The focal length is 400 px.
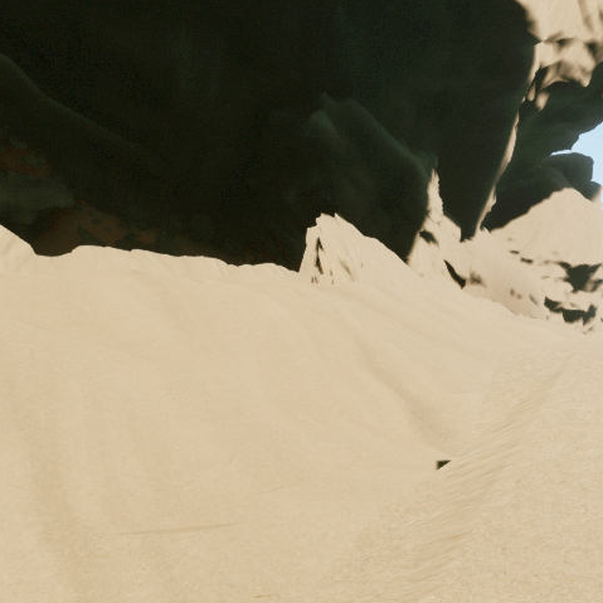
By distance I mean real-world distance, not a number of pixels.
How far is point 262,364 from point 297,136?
78.1ft

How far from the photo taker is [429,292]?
2371cm

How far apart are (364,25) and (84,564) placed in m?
30.8

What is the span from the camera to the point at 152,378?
14.1 feet

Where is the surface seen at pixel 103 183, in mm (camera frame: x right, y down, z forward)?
(-10769, -6339, 23446)

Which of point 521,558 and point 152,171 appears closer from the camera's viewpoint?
point 521,558

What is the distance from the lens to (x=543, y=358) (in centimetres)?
216

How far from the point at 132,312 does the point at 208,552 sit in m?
3.92

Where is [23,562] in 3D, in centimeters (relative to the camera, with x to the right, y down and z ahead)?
(-182, 171, 257)

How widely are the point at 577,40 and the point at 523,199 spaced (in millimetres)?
17265

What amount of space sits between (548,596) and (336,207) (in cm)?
2537

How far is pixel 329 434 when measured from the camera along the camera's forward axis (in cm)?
377

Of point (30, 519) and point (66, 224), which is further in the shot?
point (66, 224)

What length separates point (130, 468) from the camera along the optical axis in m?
3.29

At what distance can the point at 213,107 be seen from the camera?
2339 centimetres

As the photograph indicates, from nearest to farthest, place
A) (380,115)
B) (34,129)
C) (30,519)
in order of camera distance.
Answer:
(30,519) < (34,129) < (380,115)

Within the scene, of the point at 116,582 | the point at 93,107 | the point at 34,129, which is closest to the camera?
the point at 116,582

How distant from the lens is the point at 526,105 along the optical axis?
40.1m

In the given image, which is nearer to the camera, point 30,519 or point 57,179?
point 30,519

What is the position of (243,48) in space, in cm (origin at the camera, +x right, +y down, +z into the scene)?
(-309, -1374, 2382)

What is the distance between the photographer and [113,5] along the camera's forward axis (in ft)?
61.3

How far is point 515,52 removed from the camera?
3247 centimetres

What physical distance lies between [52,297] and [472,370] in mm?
5871
